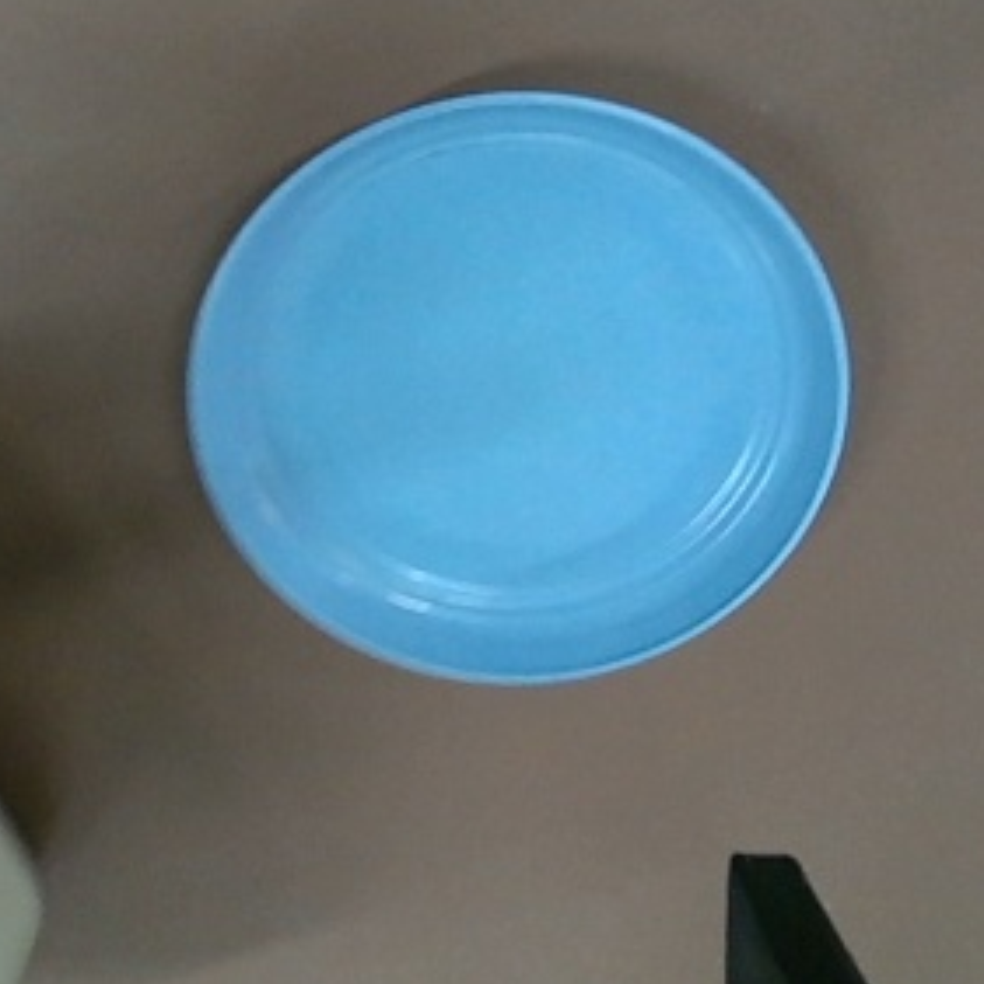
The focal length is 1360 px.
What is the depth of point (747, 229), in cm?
39.2
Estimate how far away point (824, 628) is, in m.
0.469
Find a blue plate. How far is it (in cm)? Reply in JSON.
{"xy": [523, 348], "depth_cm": 41.8}
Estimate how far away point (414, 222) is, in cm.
40.0
